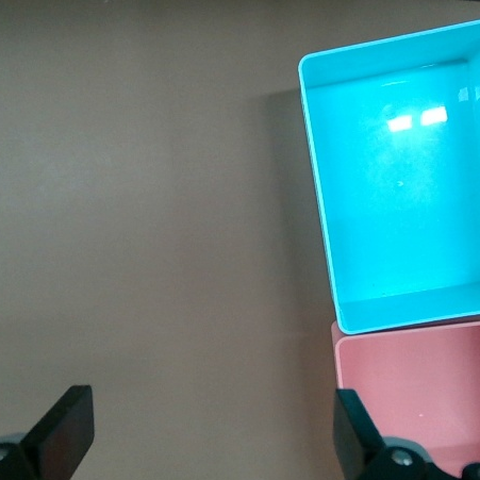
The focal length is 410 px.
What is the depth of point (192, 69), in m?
0.56
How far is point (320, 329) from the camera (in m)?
0.59
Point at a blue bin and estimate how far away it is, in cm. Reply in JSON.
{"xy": [419, 118], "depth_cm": 54.9}
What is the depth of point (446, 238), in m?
0.56
